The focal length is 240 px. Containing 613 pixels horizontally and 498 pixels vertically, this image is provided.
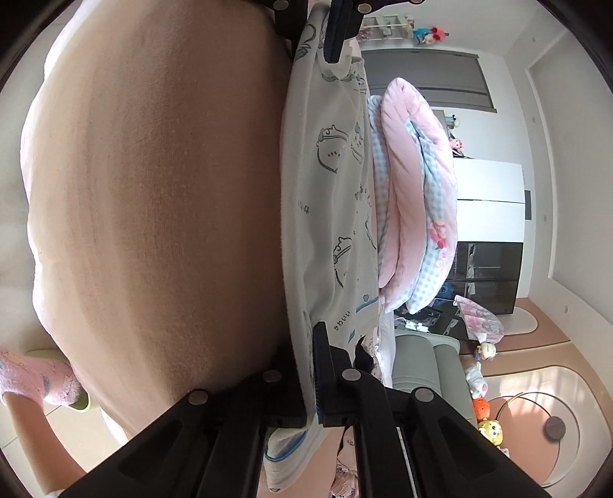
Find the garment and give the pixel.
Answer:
[330, 215]

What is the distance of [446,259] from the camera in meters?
0.792

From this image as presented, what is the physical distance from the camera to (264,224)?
0.245 ft

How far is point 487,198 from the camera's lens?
1.619 metres

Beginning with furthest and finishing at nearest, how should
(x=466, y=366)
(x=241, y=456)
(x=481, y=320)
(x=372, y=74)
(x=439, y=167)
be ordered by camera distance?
(x=372, y=74), (x=481, y=320), (x=466, y=366), (x=439, y=167), (x=241, y=456)

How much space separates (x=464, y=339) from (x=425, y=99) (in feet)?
8.287

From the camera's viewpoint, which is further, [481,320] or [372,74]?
[372,74]

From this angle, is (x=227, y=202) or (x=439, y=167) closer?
(x=227, y=202)

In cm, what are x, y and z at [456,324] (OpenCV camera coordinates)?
(161.7, 62.9, 211.7)

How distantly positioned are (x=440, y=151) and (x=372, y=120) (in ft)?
0.987

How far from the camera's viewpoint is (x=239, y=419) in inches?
2.19

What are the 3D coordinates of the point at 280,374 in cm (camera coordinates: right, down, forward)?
(-0.9, 3.9, 7.9)

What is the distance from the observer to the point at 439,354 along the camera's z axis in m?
1.365

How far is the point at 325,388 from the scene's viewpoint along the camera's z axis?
0.242 feet

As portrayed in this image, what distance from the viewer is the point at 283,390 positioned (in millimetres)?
73

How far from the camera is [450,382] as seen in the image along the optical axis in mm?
1091

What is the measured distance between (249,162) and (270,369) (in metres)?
0.073

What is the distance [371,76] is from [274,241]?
304.1 centimetres
